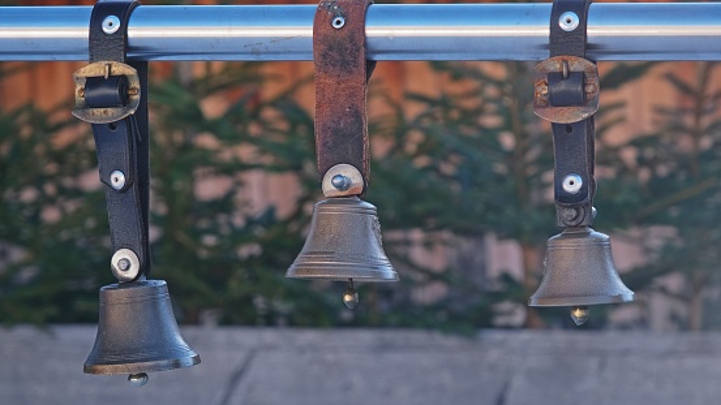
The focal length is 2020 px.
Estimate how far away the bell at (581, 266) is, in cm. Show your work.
Edges: (530, 297), (634, 297)
Real span ≈ 7.6 cm
Apparent span = 634 - 530 = 104 px
Distance = focal length · real span / apparent span = 2020 · 7.6 / 104 = 147.6 cm
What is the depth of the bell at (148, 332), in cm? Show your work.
Edges: (84, 362), (199, 362)
Real span ≈ 8.5 cm
Apparent span = 199 - 84 = 115 px
Distance = focal length · real span / apparent span = 2020 · 8.5 / 115 = 149.3 cm
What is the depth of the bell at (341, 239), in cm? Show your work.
Edges: (285, 275), (397, 275)
Real span ≈ 8.1 cm
Apparent span = 397 - 285 = 112 px
Distance = focal length · real span / apparent span = 2020 · 8.1 / 112 = 146.1 cm
